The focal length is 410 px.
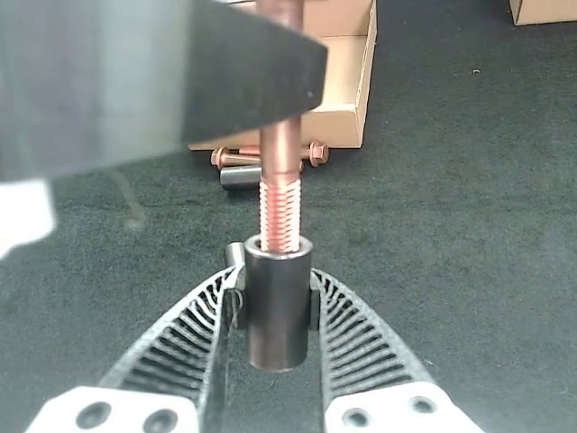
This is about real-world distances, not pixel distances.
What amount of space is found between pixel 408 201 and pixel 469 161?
0.052m

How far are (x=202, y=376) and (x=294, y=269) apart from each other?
38 millimetres

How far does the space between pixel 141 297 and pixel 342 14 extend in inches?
12.00

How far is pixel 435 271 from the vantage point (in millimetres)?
245

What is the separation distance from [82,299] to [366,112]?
26.3 cm

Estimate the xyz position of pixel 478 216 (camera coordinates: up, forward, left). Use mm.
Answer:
(-4, 259, -122)

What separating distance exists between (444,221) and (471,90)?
0.124 meters

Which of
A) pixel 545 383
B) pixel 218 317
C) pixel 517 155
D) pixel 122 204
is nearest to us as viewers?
pixel 218 317

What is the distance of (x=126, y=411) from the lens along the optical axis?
74 mm

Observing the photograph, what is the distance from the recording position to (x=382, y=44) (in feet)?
1.261

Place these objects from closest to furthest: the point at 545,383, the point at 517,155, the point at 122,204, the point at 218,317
1. the point at 218,317
2. the point at 545,383
3. the point at 517,155
4. the point at 122,204

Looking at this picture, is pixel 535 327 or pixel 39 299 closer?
pixel 535 327

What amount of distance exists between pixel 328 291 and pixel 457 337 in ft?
0.451

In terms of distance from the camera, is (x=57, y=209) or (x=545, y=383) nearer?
(x=545, y=383)

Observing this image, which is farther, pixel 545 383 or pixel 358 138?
pixel 358 138

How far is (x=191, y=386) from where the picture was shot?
0.277 ft

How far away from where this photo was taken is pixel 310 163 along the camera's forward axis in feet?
1.059

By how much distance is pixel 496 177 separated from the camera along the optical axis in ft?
0.890

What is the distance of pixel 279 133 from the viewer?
0.352 ft

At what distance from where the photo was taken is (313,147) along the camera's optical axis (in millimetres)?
318

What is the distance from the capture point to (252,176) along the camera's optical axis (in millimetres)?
325

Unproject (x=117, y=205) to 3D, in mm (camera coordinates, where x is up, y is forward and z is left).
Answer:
(4, 352, 143)

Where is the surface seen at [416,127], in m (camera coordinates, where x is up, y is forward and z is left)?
(0.063, 0.314, -0.101)
